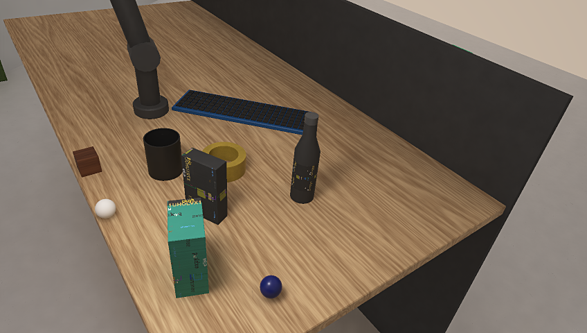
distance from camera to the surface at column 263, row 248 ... 88.7 centimeters
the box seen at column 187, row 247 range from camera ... 69.9 centimeters
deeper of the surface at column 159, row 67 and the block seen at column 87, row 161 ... The surface at column 159, row 67
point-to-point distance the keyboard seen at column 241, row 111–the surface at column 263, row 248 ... 56.2 centimeters
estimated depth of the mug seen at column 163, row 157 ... 99.5 centimeters
